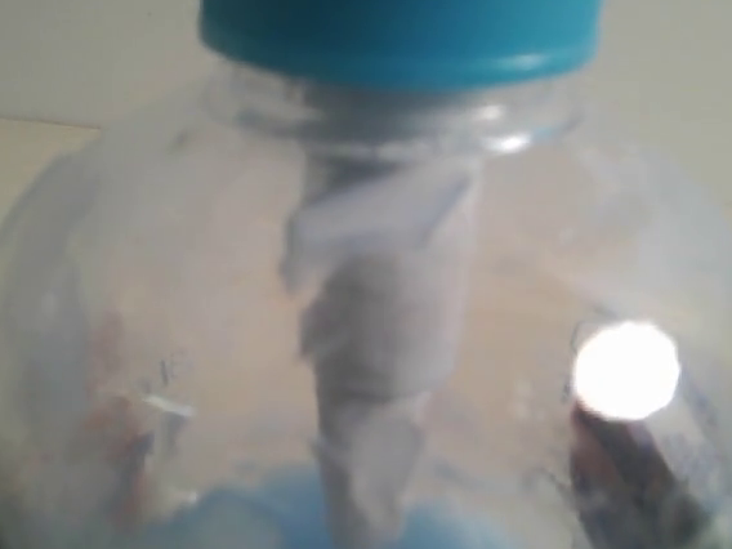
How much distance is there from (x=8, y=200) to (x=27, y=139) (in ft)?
0.374

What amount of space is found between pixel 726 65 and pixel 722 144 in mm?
57

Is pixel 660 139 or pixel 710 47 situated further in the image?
pixel 660 139

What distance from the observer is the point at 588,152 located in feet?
1.515

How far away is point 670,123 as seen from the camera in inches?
17.90

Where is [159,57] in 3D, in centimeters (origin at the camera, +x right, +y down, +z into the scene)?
(-16.8, -17.6, 51.0)

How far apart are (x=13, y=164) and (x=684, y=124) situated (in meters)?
0.506

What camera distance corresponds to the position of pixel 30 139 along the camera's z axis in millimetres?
542

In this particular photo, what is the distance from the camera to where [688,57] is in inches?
16.87

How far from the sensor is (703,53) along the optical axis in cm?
42.6

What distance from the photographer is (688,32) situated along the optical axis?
0.420m

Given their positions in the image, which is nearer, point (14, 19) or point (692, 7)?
point (692, 7)

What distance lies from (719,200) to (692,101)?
81mm

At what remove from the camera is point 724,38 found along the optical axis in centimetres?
41.8

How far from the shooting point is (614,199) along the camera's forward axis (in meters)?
0.443

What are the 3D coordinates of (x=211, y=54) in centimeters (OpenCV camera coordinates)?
(-12.2, -17.4, 49.7)

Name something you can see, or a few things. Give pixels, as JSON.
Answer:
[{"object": "blue collar", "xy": [402, 22]}, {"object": "dip tube", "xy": [378, 366]}, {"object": "clear bottle", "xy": [364, 300]}]

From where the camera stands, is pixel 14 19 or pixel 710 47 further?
pixel 14 19
